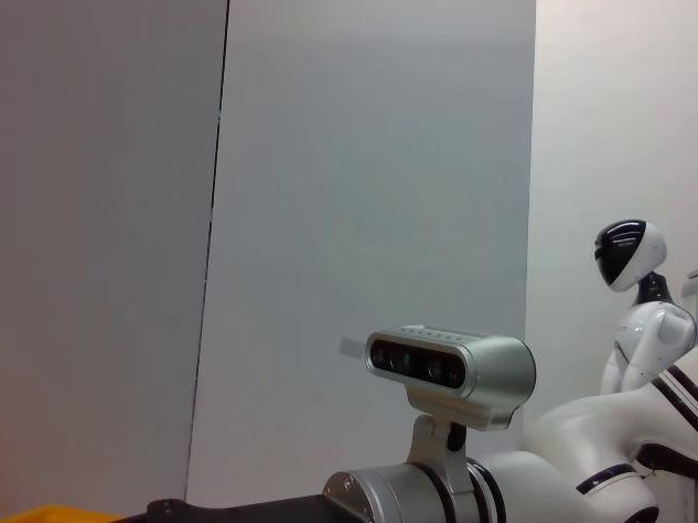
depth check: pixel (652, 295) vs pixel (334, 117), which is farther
pixel (652, 295)
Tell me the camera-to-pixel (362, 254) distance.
83 cm
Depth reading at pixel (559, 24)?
270 cm
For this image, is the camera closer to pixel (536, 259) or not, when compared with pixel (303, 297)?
no
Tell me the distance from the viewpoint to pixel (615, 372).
204 cm
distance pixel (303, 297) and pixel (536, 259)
192 cm
